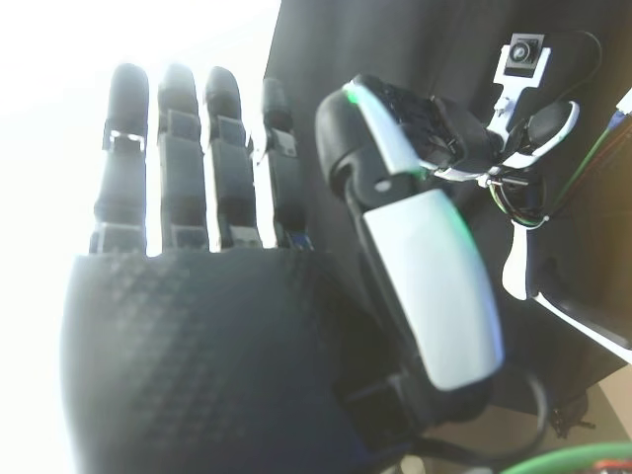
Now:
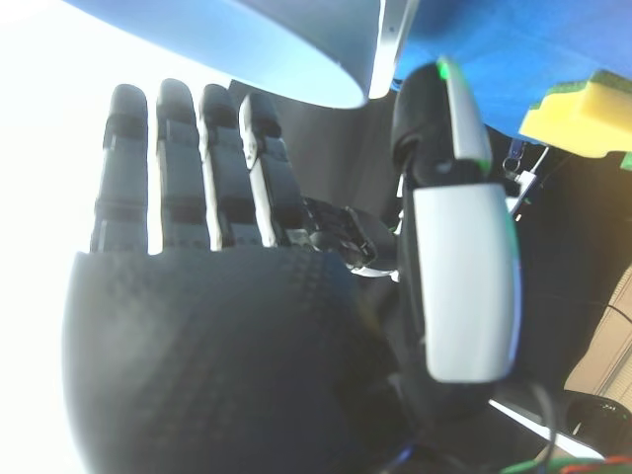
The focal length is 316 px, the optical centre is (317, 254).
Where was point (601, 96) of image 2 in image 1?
out of view
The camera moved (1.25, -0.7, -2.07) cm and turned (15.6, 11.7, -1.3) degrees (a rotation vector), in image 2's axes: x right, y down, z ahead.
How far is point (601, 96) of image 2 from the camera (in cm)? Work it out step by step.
Match in image 1: out of view, so can't triangulate
Depth ≈ 18.5 cm
